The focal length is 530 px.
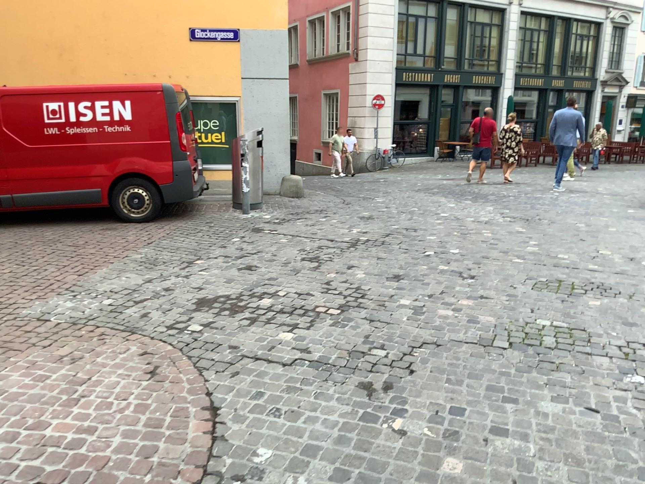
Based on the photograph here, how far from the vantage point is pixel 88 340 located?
354cm

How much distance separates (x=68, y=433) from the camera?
2.48 metres

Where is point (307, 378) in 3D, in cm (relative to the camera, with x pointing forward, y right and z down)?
(302, -6, 77)

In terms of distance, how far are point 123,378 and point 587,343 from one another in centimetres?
285

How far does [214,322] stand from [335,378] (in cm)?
121

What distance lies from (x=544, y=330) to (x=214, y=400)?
2.26 meters

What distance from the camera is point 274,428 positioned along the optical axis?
2541 millimetres

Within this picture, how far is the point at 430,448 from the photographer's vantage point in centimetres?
237

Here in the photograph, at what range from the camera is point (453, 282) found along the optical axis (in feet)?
15.3

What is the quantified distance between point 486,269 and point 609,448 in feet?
9.03

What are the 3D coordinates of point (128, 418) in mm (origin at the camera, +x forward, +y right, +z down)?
(2621, -925, 864)

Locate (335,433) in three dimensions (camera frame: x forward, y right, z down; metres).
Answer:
(2.49, 0.08, 0.89)

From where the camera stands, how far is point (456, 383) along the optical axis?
2.94 meters

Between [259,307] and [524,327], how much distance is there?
1938 mm

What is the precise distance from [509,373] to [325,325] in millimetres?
1294

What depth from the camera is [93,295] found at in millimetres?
4473

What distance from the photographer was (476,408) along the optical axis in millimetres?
2676

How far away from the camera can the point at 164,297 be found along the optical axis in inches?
174
